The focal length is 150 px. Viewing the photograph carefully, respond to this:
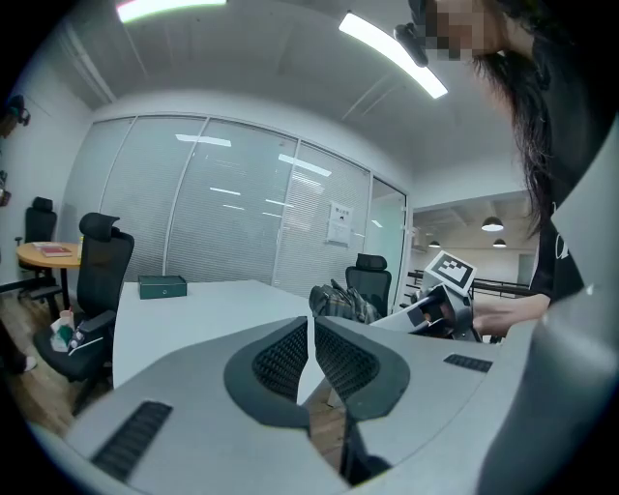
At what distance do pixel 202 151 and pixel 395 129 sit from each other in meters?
3.077

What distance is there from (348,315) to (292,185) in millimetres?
1502

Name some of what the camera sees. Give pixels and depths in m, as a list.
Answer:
- umbrella (340, 302): 0.187 m

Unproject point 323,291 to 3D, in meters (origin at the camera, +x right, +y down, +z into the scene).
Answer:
(0.018, 0.065, 0.205)

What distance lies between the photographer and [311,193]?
5.076ft

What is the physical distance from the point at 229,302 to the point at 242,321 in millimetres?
215

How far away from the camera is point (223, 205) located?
47.88 inches

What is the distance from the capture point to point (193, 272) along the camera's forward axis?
3.698 feet

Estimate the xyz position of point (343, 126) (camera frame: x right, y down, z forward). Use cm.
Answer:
(46.0, -170.4, 169.2)

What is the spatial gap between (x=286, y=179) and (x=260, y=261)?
886 mm

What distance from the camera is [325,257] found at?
163.5 cm

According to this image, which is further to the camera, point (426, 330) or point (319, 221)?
point (319, 221)

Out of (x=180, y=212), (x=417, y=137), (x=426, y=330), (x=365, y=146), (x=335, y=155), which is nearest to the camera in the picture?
(x=426, y=330)

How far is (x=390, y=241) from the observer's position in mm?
2091

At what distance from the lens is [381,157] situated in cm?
195.6

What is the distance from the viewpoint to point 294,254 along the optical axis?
149.5 centimetres

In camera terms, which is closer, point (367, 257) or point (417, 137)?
point (367, 257)

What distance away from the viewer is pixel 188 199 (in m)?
1.076
